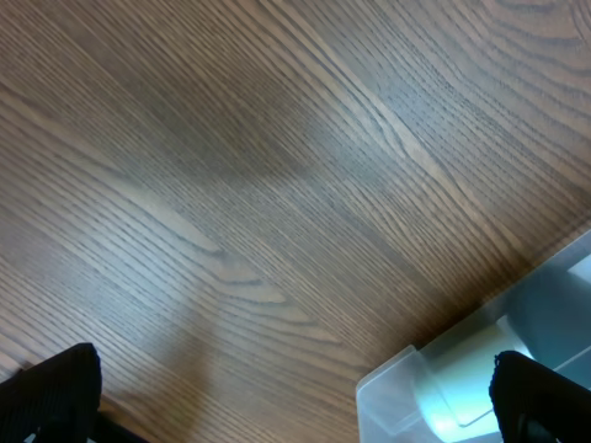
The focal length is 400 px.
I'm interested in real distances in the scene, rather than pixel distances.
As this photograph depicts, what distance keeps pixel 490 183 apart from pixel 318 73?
0.154m

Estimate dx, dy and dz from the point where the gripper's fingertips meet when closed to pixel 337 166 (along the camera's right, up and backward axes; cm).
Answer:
(3.1, 7.4, -19.8)

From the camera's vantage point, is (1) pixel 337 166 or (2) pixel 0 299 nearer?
(1) pixel 337 166

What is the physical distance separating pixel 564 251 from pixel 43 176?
409 mm

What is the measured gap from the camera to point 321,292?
1.082 ft

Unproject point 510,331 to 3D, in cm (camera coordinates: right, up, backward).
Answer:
(16.3, -8.3, -29.9)

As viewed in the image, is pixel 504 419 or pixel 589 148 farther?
pixel 589 148

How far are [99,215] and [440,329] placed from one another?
0.294 meters

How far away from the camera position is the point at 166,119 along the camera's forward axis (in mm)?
278

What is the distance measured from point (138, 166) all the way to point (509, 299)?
31.5 centimetres

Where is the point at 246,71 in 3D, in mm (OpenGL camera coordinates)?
(-33, 100, -268)

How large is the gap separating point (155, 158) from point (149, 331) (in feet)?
0.490

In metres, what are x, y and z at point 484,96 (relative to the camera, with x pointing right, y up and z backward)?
(0.133, 0.088, -0.279)

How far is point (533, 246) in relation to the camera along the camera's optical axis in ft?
1.055

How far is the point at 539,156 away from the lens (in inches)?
11.64

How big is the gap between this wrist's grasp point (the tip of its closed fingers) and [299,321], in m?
0.249

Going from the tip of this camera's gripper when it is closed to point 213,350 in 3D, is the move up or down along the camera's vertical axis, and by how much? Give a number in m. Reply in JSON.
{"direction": "down", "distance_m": 0.077}

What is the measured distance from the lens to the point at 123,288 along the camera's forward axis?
1.059 ft

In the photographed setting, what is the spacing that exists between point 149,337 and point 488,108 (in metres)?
0.322

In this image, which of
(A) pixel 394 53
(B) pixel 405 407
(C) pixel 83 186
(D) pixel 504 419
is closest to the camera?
(D) pixel 504 419

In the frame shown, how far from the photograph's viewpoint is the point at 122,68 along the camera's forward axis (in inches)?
10.43

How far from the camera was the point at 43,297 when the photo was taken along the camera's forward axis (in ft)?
1.060

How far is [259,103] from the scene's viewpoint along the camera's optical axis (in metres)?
0.276

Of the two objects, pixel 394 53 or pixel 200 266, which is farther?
pixel 200 266

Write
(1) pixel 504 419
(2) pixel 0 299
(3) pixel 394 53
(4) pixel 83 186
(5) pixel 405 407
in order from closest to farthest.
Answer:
(1) pixel 504 419, (3) pixel 394 53, (4) pixel 83 186, (2) pixel 0 299, (5) pixel 405 407

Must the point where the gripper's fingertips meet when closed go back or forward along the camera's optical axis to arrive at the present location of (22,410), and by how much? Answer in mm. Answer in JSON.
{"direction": "back", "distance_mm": 26}

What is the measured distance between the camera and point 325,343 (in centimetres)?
34.8
